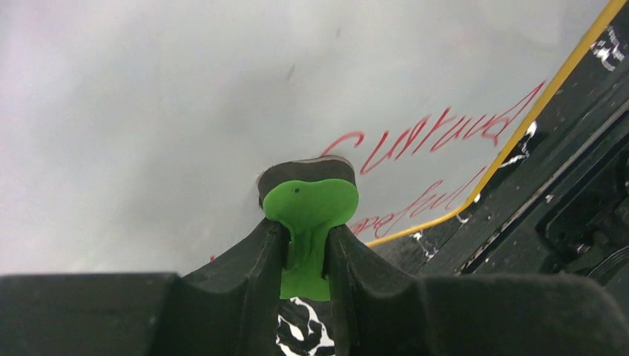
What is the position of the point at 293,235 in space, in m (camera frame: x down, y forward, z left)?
(0.021, 0.123, 0.006)

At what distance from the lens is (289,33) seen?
3.41 inches

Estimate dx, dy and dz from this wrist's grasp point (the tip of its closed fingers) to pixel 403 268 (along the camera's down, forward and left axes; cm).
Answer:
(5.0, 10.0, -7.6)

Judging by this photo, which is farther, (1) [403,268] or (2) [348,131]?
(1) [403,268]

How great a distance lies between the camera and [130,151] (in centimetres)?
10.1

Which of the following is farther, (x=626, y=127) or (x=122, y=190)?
(x=626, y=127)

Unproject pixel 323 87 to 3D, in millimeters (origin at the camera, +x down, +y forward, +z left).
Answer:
(-30, 103, -5)

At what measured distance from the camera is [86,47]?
3.00 inches

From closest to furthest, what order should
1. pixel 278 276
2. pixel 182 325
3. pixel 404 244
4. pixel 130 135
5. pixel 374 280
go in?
1. pixel 182 325
2. pixel 374 280
3. pixel 130 135
4. pixel 278 276
5. pixel 404 244

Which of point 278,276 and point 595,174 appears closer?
point 278,276

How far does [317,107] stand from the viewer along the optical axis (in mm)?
107

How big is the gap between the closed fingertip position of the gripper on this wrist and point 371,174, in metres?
0.038

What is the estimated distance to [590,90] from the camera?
0.259 metres

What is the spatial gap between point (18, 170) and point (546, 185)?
0.326m

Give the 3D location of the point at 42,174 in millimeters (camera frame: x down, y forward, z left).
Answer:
(-2, 97, 82)

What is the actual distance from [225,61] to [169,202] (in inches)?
2.38

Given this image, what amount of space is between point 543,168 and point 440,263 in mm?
116

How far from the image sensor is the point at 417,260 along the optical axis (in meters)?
0.250

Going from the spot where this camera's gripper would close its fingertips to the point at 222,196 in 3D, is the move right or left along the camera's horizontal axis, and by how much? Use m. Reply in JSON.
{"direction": "left", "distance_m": 0.031}

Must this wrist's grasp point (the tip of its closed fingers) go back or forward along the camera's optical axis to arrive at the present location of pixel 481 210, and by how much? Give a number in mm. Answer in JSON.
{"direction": "forward", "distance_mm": 106}

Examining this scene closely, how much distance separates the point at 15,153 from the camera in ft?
0.296

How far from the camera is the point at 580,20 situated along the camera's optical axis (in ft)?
0.357

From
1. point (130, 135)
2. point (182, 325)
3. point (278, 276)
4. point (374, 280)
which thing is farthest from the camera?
point (278, 276)

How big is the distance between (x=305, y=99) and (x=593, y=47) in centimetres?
29.2

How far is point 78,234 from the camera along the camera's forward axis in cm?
11.7

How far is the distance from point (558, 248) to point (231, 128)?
28.4 centimetres

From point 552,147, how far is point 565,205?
1.89 inches
